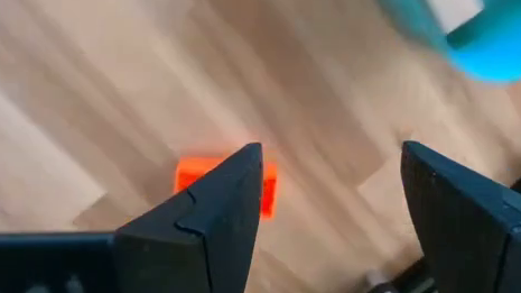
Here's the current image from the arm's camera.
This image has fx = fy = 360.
Which way and how far, horizontally and vertically, to line the fingers up with the orange block near <196, 165>? No need to be exact. Answer in a sentence.

The sideways and vertical offset from the gripper's axis to the orange block near <196, 165> is 0.08 metres left and 0.07 metres down.

Which way and how far, horizontally and vertically, to line the fingers up with the pale tan block near <455, 2>? No need to be exact. Answer in a sentence.

The sideways and vertical offset from the gripper's axis to the pale tan block near <455, 2> is 0.09 metres right and 0.03 metres up.

From the fingertips, how far forward (along the gripper axis) is the orange block near <196, 165>? No need to be exact. Answer in a sentence.

Projected onto the approach axis, the distance from the fingertips to the orange block near <196, 165> comes to 0.11 metres.

remaining fingertip advance to the pale tan block near <455, 2>? No need to be exact. Answer in a sentence.

Only counting the approach direction, the pale tan block near <455, 2> is forward of the fingertip plane by 0.14 metres.

